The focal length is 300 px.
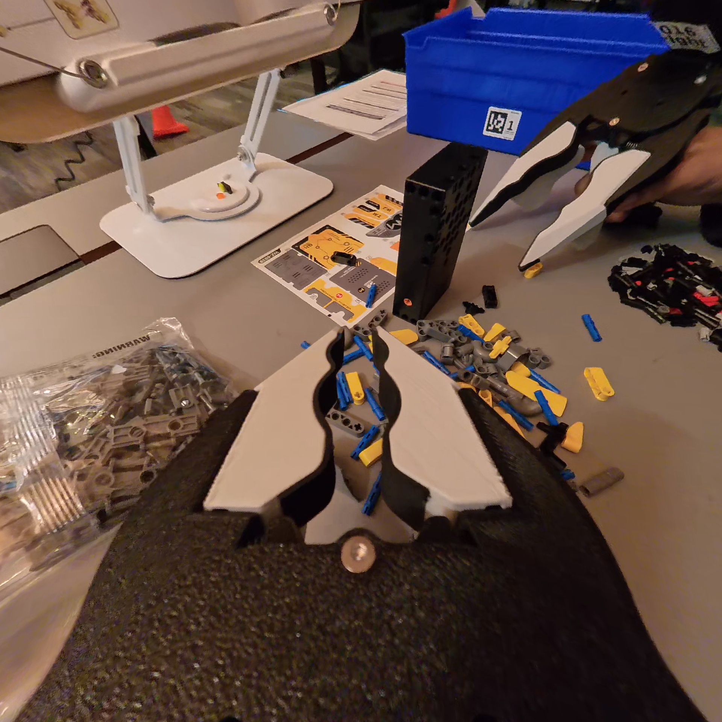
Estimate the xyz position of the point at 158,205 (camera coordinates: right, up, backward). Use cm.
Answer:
(-22.9, 17.6, -34.2)

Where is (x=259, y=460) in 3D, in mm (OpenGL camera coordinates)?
(-24, -24, -72)

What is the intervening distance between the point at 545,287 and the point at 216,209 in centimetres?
33.5

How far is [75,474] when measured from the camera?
136 mm

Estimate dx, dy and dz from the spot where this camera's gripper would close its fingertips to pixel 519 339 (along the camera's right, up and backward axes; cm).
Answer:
(12.0, 0.2, -7.6)

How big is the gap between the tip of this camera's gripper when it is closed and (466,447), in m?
0.088

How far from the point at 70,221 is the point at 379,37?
2000 mm

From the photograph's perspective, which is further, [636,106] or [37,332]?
[37,332]

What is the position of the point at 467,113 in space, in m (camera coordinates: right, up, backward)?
(0.139, 0.321, -0.393)

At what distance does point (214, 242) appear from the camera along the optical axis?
305 millimetres

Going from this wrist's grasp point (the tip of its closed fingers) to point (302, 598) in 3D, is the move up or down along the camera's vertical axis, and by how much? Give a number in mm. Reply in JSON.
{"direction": "down", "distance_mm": 51}

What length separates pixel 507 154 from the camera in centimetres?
40.5

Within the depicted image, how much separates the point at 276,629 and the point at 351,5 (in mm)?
421

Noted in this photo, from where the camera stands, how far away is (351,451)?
0.184 metres

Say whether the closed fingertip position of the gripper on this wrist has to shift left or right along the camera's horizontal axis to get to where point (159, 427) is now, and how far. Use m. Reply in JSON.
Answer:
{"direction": "left", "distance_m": 0.106}

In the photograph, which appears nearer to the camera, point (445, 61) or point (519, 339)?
point (519, 339)

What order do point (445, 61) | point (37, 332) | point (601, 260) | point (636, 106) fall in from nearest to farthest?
point (636, 106), point (37, 332), point (601, 260), point (445, 61)

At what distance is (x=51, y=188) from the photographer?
6.189ft

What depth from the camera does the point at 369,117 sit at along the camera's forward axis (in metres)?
0.493

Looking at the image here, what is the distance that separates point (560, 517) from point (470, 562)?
0.025 meters

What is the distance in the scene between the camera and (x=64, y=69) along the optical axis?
157mm

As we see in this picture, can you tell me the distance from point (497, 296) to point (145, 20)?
28.4 centimetres

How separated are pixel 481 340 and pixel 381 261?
124mm

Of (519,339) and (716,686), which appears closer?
(716,686)

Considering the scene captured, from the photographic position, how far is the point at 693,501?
16.3 cm

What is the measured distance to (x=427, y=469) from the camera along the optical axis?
0.232ft

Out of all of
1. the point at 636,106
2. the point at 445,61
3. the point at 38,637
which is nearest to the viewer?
the point at 38,637
